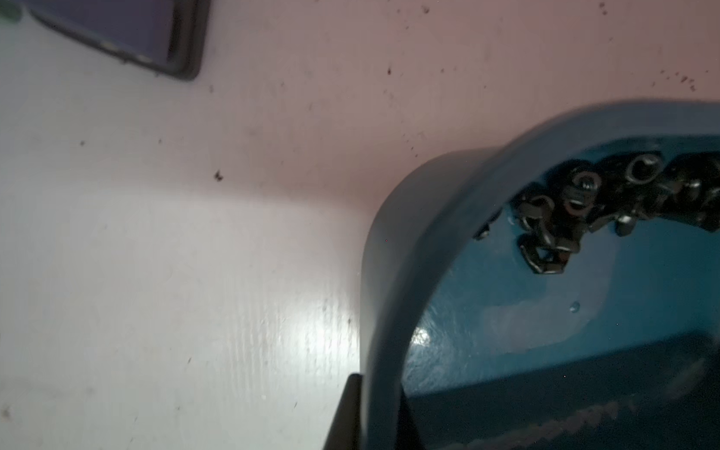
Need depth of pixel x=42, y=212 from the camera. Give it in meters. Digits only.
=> 0.132
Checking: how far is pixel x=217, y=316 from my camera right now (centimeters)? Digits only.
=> 15.2
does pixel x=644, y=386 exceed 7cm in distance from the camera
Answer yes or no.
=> Yes.
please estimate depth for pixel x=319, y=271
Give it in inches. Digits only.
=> 6.0
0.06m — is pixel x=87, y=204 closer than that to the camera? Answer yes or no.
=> No.
